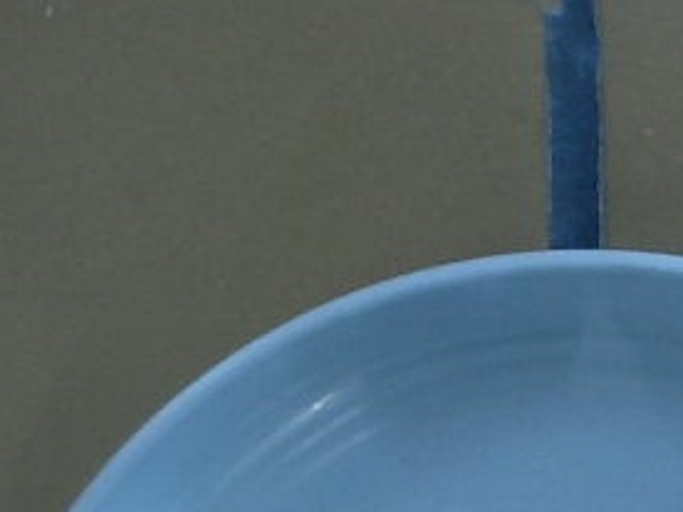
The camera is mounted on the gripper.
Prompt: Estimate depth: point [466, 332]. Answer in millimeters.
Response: 183 millimeters

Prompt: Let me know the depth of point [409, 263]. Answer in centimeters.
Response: 20.4 centimeters

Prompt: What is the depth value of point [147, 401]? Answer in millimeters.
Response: 214 millimeters

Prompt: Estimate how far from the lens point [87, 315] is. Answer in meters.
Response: 0.217 meters

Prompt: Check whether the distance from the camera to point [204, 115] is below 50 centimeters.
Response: Yes

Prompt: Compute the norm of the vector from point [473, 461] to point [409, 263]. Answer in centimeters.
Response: 3.6 centimeters

